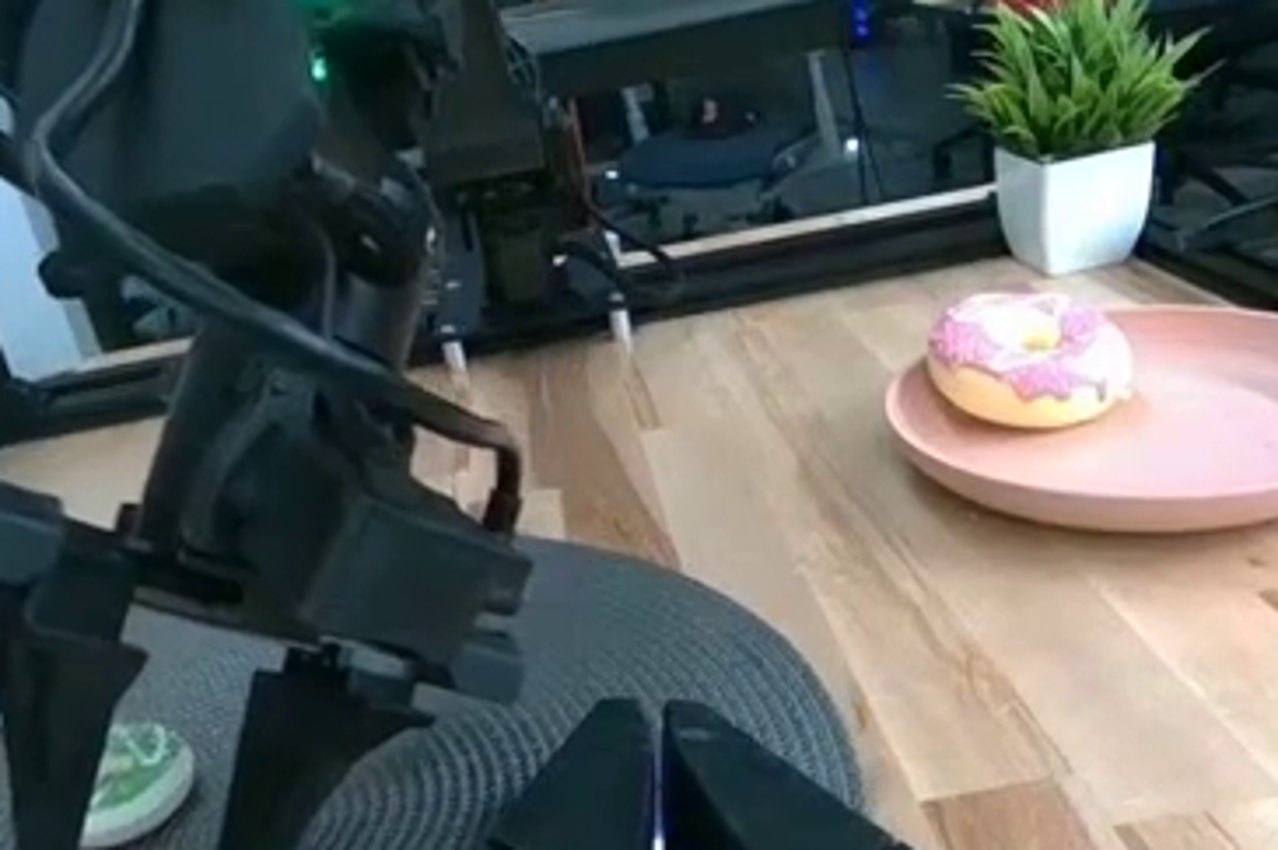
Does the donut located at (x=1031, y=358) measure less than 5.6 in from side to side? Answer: Yes
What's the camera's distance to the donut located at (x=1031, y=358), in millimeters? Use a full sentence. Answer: Along the camera's viewing axis, the donut located at (x=1031, y=358) is 478 mm out.
